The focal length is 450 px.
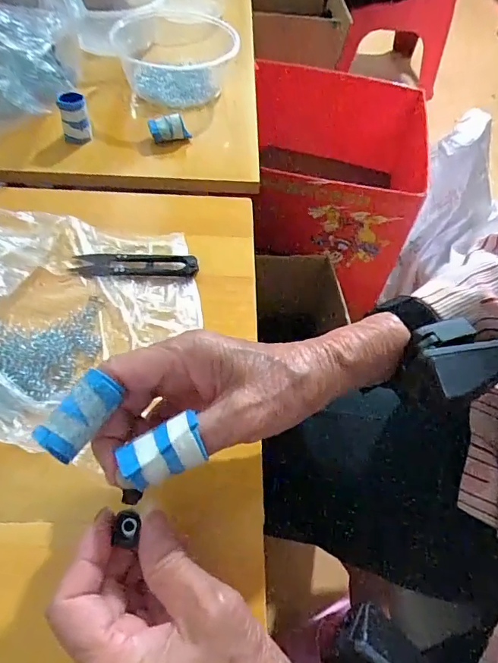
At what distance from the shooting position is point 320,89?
0.953m

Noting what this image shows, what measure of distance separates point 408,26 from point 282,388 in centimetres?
174.5

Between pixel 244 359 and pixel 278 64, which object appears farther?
pixel 278 64

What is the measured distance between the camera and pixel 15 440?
259 millimetres

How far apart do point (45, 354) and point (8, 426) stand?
0.065 metres

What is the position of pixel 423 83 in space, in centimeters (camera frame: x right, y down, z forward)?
(68.8, -98.2, 178.3)

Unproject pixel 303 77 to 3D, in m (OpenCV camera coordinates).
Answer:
(0.112, -0.525, 0.933)

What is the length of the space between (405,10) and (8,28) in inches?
59.28

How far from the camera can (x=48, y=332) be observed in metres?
0.326

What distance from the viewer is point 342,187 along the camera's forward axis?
2.332 feet

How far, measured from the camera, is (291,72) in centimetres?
92.7

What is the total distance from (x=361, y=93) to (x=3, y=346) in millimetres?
884

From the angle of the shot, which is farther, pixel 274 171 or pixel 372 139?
pixel 372 139

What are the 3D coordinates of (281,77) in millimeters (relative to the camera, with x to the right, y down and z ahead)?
(68, -531, 944)

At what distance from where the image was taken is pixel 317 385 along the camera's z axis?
0.233 m

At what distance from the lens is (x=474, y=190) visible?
881 millimetres

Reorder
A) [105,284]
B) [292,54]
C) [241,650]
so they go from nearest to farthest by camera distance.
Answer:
[241,650] → [105,284] → [292,54]

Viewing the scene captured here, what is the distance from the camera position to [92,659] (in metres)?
0.173

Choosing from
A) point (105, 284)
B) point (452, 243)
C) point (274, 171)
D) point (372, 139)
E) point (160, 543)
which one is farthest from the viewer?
point (372, 139)

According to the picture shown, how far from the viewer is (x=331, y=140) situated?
1.018m

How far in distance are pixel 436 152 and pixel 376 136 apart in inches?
9.64

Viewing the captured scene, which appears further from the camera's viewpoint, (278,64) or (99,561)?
(278,64)

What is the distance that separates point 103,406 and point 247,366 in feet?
0.228
